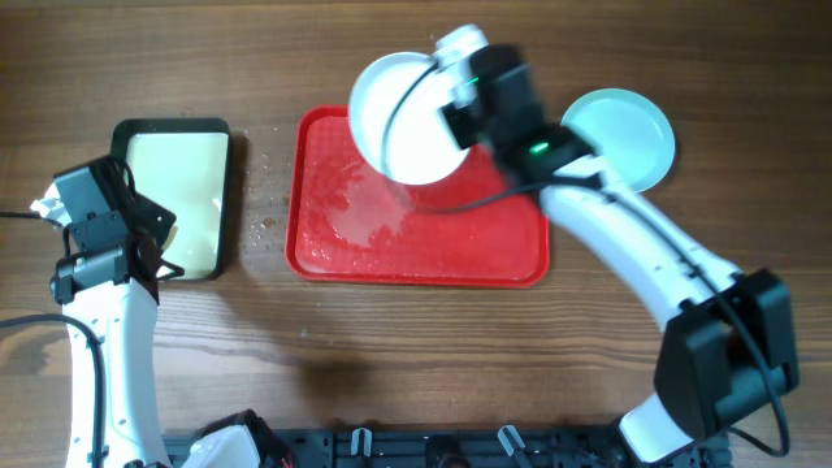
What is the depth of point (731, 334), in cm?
48.9
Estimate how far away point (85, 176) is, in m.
0.557
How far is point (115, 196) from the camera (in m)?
0.589
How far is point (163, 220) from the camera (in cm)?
70.8
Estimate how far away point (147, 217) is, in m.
0.701
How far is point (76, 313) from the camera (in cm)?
49.5
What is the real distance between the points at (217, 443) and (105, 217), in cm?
26.1
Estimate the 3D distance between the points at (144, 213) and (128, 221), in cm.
10.9
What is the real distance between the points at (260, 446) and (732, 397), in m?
0.505
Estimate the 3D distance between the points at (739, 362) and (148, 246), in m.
0.527
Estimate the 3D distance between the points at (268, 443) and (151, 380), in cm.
25.3
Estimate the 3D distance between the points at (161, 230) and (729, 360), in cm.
61.1
